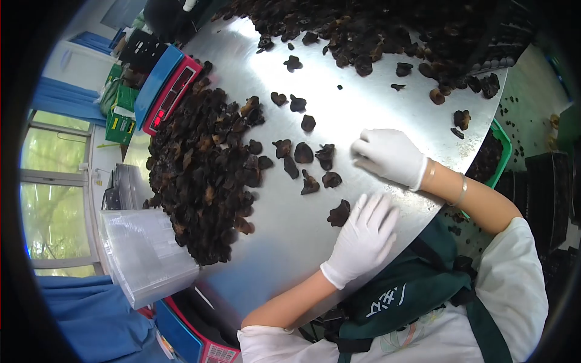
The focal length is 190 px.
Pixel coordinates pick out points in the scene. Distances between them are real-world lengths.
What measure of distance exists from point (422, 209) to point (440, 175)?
75 millimetres

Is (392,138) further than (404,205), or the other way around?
(404,205)

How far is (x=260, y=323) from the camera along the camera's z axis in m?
0.27

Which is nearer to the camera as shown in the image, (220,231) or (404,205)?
(404,205)

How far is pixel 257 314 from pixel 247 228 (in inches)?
7.09

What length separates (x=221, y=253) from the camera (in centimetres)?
38.5

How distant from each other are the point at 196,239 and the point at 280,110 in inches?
14.41

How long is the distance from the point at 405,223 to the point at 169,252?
0.54 meters

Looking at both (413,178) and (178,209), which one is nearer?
(413,178)

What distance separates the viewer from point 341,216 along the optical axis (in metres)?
0.30

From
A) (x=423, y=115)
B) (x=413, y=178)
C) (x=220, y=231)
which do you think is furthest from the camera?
(x=220, y=231)

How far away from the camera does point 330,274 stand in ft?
0.90

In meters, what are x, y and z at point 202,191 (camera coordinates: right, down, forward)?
(-0.235, 0.017, 0.387)

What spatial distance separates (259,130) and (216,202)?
18.7 cm

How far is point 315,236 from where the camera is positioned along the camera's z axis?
0.33m

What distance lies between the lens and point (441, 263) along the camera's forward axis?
0.29 meters

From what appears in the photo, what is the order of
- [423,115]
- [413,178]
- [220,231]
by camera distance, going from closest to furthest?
[413,178]
[423,115]
[220,231]

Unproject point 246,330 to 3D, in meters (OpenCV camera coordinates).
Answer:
(-0.106, 0.270, 0.252)

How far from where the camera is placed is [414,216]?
280mm

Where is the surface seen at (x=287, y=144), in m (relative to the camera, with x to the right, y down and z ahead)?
(-0.031, -0.074, 0.340)

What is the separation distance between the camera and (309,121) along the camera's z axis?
33.7 cm

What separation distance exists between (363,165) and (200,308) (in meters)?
0.59

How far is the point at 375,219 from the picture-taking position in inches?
10.41
